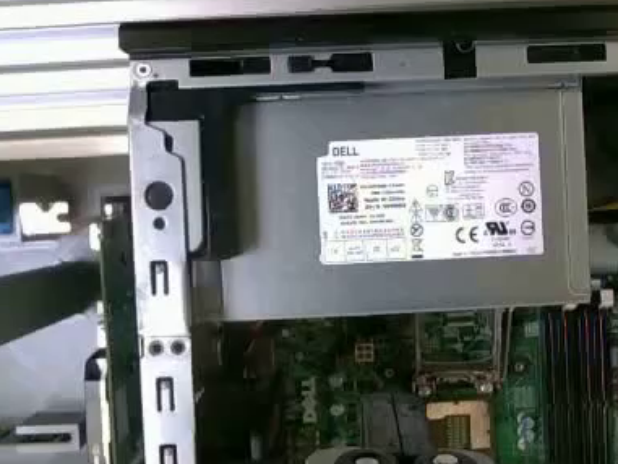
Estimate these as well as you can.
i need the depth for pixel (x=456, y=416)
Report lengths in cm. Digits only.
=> 36.4
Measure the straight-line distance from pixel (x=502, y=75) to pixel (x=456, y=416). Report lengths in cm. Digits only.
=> 22.2
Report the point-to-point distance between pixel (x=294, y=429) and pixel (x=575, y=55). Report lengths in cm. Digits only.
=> 25.1
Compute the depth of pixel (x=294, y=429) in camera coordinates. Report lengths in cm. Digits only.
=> 36.5
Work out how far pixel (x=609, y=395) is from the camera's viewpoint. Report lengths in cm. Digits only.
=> 35.5
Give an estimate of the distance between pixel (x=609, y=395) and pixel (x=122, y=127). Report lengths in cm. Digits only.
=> 32.1
